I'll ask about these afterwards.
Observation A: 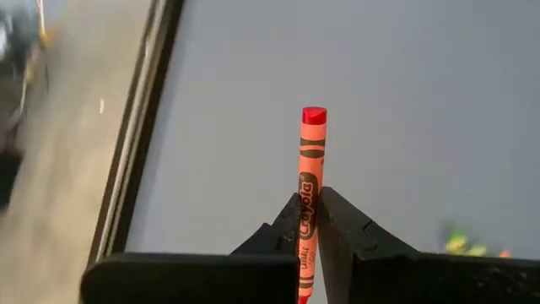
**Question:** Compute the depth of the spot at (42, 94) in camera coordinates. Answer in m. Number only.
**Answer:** 2.20

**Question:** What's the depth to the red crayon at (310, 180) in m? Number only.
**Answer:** 0.10

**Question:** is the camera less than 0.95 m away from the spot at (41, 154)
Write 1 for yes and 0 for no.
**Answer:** 0

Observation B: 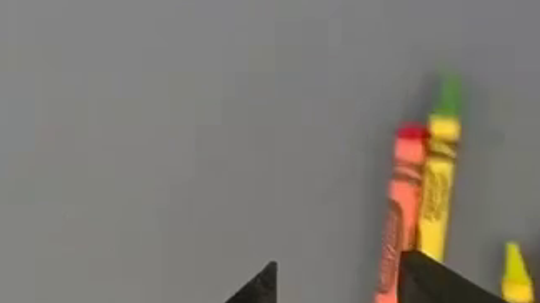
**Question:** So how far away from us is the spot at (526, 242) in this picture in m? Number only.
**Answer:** 0.16

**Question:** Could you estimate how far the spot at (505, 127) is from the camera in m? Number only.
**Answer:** 0.16

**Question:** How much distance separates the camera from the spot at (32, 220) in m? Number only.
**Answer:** 0.19

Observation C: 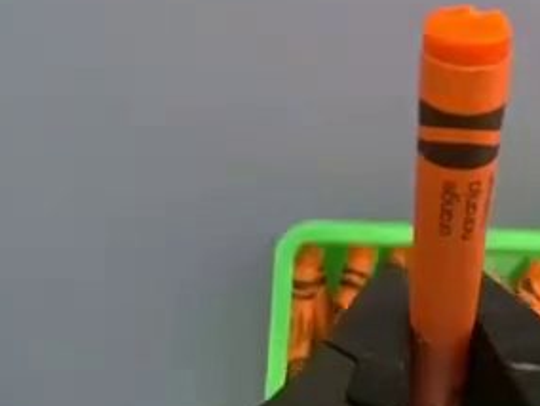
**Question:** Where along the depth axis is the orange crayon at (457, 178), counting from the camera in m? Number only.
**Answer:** 0.06

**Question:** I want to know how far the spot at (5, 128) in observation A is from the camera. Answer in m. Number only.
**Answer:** 2.32

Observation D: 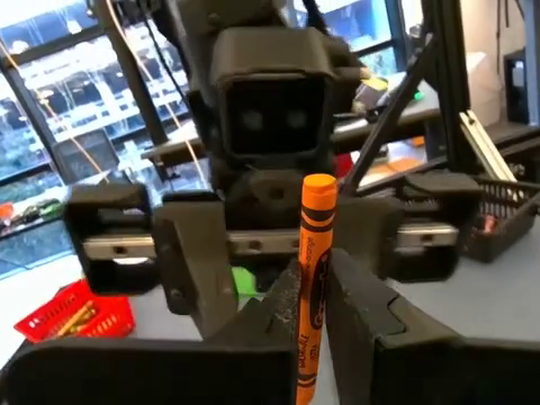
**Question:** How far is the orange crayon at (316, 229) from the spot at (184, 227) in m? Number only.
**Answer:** 0.07

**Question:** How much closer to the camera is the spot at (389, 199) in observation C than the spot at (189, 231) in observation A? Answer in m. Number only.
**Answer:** 0.09

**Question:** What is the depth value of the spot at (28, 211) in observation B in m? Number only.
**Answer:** 0.19

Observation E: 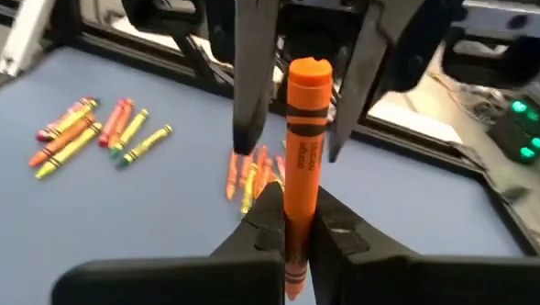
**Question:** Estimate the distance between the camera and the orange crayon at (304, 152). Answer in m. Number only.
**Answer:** 0.07

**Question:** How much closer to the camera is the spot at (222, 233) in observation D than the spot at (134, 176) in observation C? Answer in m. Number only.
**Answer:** 0.06

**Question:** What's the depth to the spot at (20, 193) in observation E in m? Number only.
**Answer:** 0.26

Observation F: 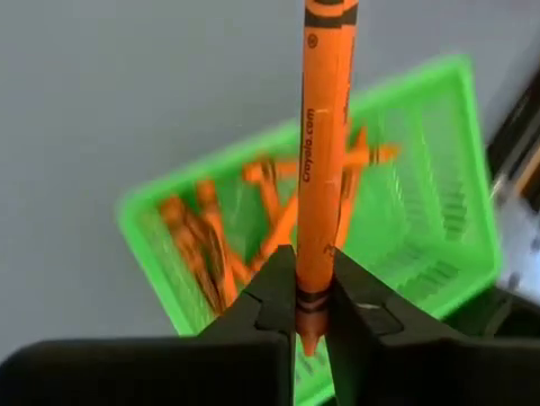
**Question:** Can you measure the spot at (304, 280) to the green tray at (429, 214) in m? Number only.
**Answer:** 0.15

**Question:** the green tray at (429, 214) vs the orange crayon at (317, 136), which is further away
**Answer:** green tray

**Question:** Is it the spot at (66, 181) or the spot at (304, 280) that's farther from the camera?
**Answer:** spot at (66, 181)

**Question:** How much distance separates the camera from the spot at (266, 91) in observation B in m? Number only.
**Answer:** 0.17

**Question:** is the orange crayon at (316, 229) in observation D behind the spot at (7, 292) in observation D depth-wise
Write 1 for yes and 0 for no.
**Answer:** 0

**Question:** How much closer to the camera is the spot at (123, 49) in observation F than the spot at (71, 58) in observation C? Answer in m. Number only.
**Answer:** 0.04

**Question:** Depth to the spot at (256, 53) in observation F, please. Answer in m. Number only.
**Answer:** 0.18

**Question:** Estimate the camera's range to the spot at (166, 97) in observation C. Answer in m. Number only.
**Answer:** 0.20

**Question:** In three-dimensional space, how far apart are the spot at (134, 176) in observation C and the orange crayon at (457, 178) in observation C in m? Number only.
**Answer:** 0.15

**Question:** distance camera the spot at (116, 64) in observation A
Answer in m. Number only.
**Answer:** 1.86

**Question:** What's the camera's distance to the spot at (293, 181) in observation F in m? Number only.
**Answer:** 0.19

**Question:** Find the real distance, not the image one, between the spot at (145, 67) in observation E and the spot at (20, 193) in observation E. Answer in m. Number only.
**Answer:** 0.26

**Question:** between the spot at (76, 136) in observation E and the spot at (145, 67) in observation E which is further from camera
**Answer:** spot at (145, 67) in observation E

